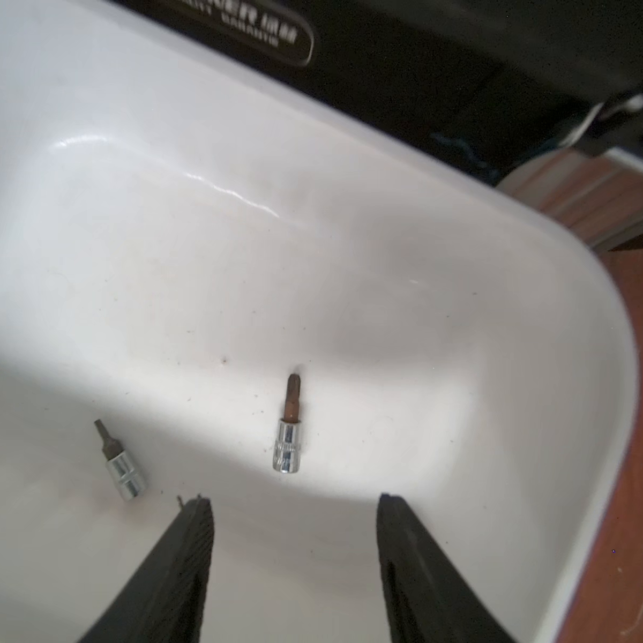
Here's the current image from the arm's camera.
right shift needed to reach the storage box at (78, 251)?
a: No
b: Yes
a
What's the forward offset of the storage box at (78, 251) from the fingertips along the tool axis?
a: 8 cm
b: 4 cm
a
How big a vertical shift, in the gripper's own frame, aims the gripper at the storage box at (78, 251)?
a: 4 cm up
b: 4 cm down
a
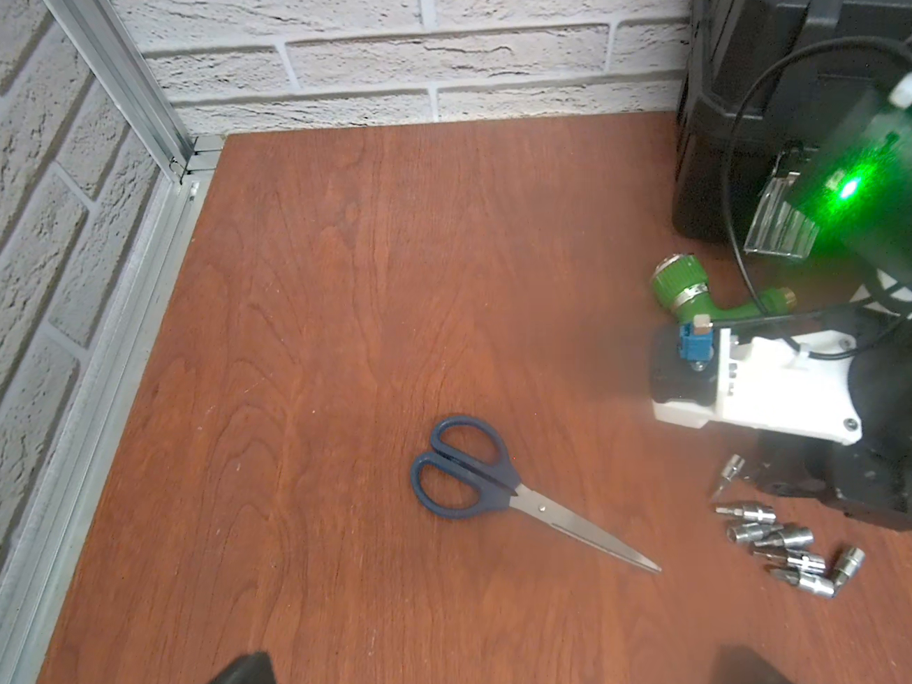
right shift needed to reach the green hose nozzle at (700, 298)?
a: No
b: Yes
b
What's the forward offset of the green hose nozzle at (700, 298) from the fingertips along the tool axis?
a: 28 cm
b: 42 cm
a
